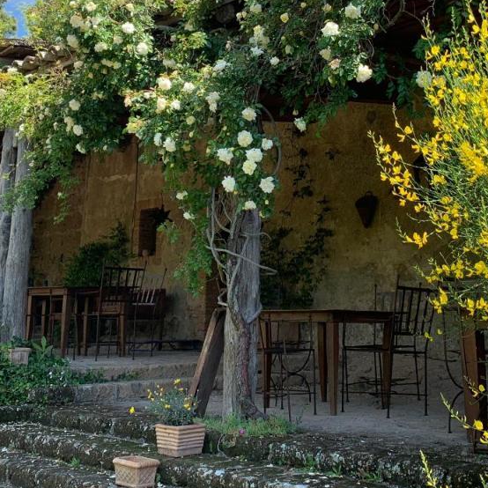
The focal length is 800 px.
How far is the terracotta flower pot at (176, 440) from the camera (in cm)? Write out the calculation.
Endpoints: (155, 437), (205, 437)
Real size ≈ 30.1 cm
Apparent size = 205 - 155 = 50 px
Distance from the camera = focal length * real size / apparent size = 800 * 30.1 / 50 = 481.6 cm
